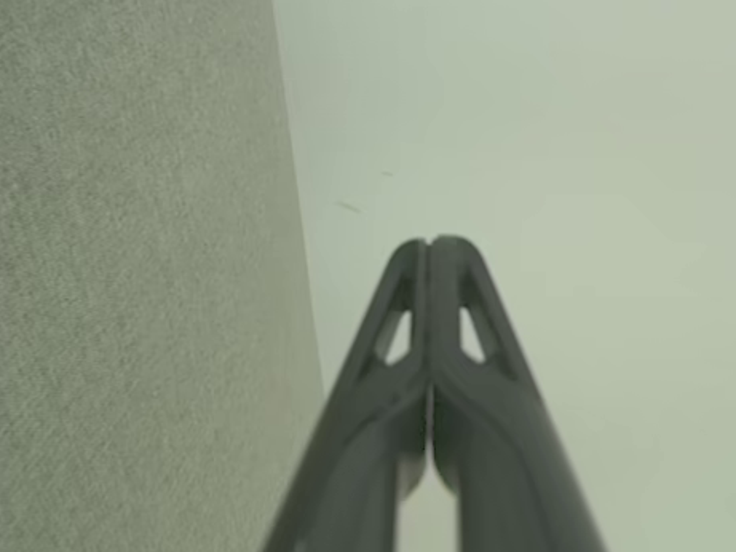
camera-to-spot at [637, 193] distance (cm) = 56.3
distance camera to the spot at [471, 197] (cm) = 59.7
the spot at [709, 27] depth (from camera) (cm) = 51.8
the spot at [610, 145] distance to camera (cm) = 55.9
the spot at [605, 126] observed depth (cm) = 55.7
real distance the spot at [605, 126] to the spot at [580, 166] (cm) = 3.5
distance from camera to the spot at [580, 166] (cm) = 56.9
